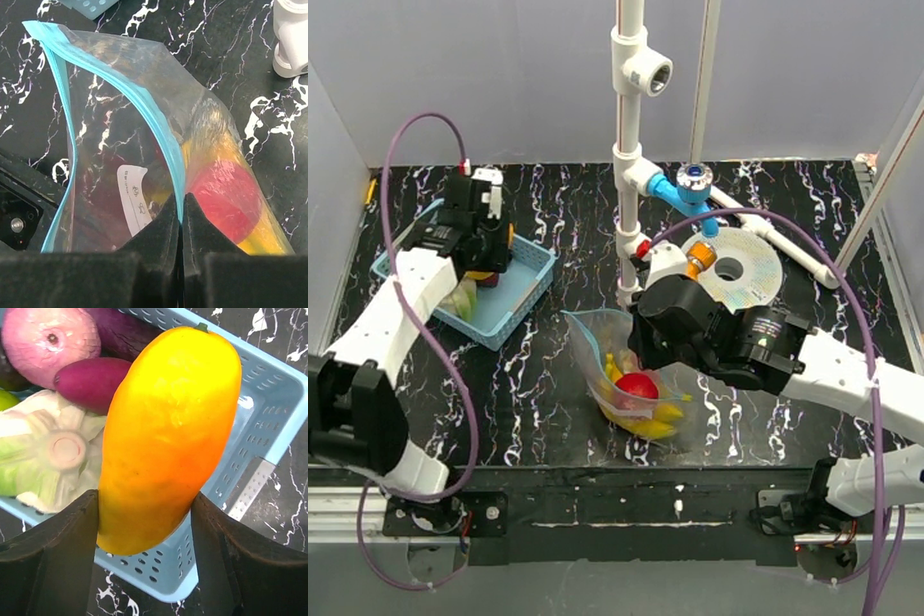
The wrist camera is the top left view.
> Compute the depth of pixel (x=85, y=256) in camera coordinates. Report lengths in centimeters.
~4 centimeters.
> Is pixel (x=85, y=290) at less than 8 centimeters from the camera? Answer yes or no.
Yes.
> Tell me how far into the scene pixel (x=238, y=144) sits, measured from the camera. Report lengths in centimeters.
~35 centimeters.
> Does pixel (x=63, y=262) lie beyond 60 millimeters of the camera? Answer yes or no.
No.
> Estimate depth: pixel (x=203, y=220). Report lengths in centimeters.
~11 centimeters.
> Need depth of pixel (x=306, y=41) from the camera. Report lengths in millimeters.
~187 millimeters.
